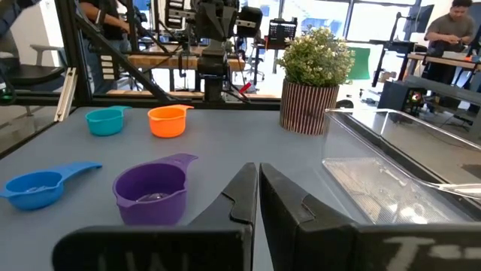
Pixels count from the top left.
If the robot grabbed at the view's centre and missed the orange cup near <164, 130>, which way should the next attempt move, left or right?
Left

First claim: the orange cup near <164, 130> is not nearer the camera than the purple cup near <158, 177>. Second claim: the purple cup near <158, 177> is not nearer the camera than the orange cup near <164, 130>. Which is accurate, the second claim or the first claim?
The first claim

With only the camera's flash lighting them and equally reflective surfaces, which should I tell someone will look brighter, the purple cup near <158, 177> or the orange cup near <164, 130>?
The purple cup

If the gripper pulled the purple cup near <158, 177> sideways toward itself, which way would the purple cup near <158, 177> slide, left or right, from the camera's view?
Right

